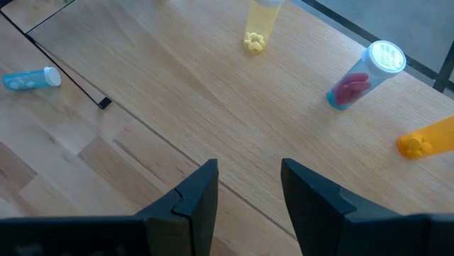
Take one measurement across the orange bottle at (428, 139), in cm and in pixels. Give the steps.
Real size ~ 2.2 cm
Edges: (423, 127), (434, 154)
Size in the image = sqrt((434 - 423)**2 + (154 - 127)**2) = 29 px
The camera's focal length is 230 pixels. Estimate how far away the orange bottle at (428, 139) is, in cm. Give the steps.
Distance = focal length * real size / size in the image = 230 * 2.2 / 29 = 17.4 cm
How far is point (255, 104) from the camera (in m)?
0.199
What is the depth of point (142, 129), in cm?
33.3
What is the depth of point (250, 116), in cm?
19.5
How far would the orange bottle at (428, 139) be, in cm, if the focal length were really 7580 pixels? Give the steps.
Distance = focal length * real size / size in the image = 7580 * 2.2 / 29 = 575.0 cm
